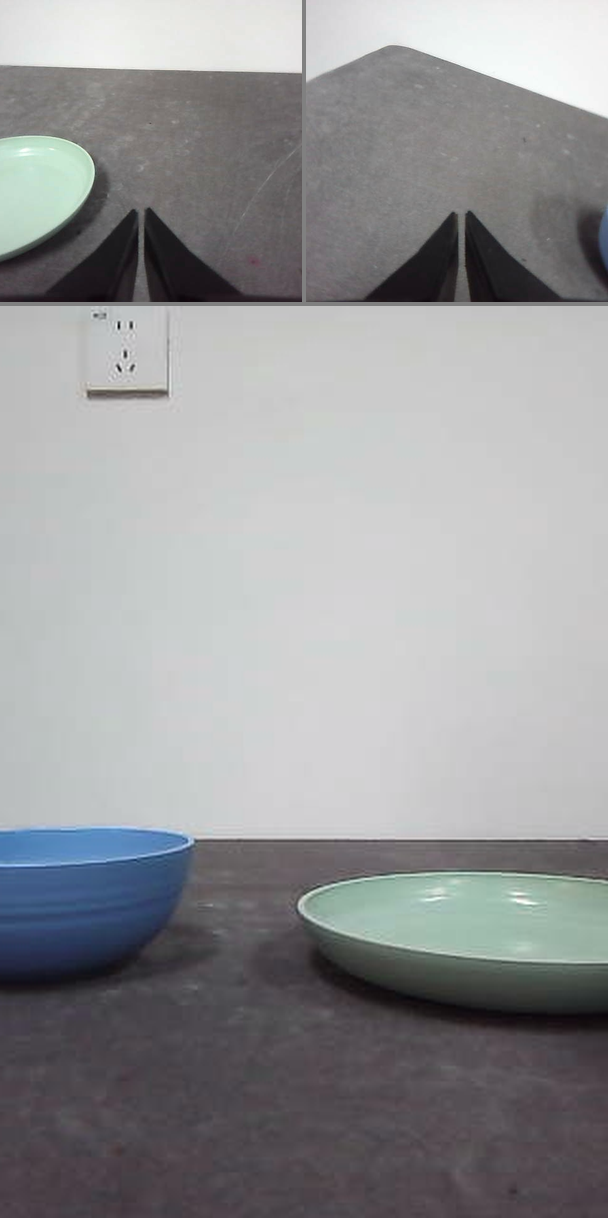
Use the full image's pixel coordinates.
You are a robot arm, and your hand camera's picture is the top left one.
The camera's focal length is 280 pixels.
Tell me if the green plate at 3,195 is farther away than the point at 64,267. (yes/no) Yes
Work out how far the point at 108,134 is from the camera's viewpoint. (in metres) About 0.435 metres
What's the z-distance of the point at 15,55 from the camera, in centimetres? About 74.9 centimetres
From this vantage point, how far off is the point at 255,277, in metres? About 0.233 metres
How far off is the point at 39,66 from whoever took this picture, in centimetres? About 75.3 centimetres
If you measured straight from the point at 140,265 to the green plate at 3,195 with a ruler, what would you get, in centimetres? About 17.6 centimetres
